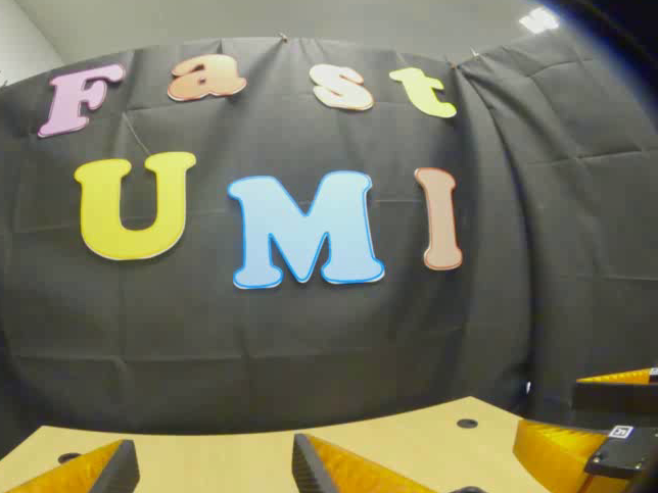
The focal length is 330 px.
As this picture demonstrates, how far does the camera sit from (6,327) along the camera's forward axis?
0.613 meters

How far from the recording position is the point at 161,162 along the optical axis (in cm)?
89.8

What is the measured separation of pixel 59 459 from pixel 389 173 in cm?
127.0

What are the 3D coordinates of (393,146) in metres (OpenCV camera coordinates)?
(0.251, -0.397, 1.102)

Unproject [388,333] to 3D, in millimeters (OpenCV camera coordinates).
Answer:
(197, 291, 978)

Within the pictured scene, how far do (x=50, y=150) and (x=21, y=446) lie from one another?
108.2 cm

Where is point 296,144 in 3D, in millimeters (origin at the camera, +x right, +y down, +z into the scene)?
(-80, -368, 998)

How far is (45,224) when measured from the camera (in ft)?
2.435

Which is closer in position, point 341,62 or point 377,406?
point 377,406

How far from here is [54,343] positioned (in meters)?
0.666

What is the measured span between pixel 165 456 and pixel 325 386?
0.517 meters

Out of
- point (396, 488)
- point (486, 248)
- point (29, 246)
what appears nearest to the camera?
point (396, 488)

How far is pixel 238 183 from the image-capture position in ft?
3.077

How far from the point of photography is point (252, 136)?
0.971 meters

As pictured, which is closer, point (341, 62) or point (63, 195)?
point (63, 195)

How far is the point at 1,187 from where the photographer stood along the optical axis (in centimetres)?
70.6

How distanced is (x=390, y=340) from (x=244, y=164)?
2.462 feet

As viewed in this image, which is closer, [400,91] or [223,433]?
[223,433]

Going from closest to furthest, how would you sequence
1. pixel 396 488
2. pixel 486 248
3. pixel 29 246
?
pixel 396 488 → pixel 29 246 → pixel 486 248

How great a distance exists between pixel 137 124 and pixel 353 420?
51.67 inches

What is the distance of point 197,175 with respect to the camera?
36.44 inches

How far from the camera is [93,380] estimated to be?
2.236ft

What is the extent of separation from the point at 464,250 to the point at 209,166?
903 millimetres
